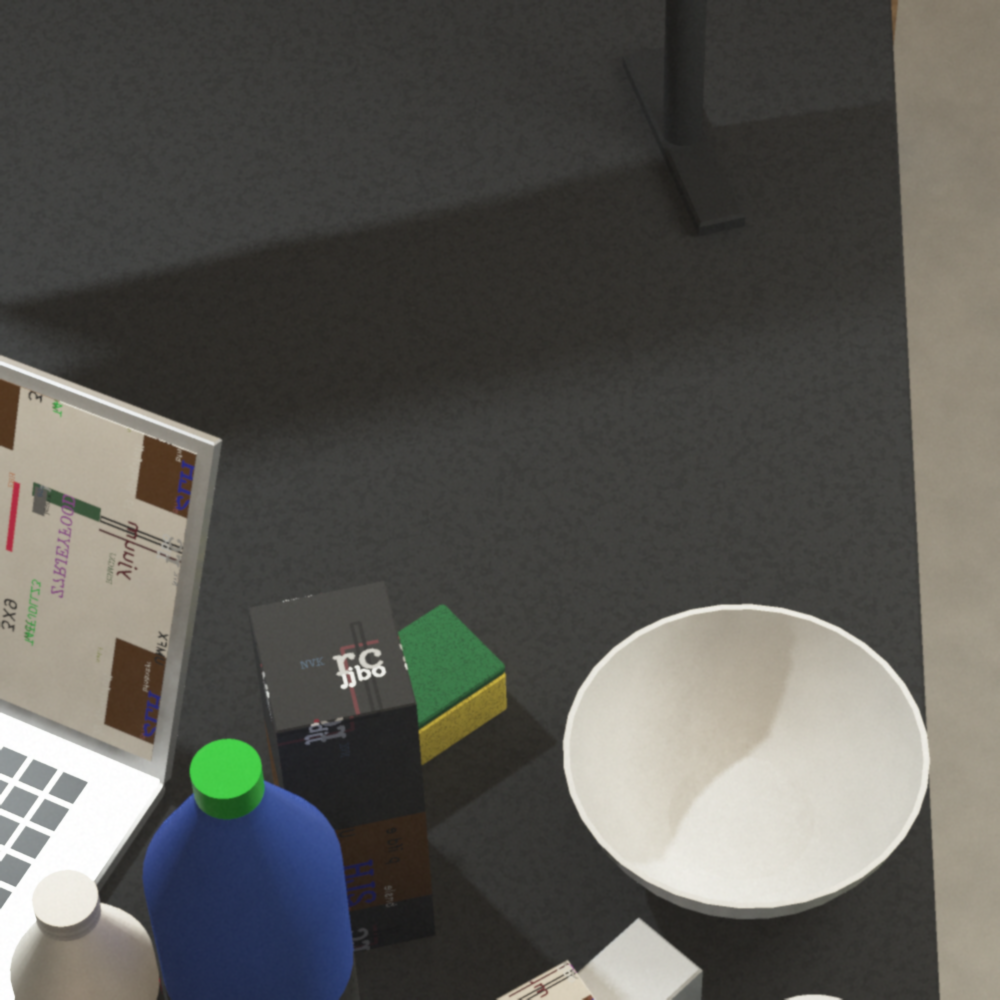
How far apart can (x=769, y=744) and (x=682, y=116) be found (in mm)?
452

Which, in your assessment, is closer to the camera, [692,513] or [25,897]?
[25,897]

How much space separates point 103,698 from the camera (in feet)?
5.421

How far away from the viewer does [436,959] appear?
5.243ft

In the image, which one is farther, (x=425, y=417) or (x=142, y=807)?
(x=425, y=417)

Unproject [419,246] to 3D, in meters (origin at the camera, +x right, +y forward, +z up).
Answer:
(-0.050, 1.914, 0.157)

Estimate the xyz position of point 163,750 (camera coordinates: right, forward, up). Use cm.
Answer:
(-17.9, 164.9, -13.3)

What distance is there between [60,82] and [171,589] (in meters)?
0.529

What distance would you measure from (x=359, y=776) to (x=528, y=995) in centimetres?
13.7

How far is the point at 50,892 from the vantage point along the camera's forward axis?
1.397 m

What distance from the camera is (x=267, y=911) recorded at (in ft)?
4.362

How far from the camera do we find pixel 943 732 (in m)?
2.711

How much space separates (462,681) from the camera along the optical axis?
1658 mm

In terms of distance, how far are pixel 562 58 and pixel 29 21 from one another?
0.355m

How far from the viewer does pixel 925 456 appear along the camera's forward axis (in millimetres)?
2906

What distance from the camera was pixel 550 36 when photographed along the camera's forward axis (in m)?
2.029

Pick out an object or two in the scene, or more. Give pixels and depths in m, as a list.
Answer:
- bottle (248, 890): 1.323 m

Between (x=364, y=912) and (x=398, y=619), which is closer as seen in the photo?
(x=364, y=912)
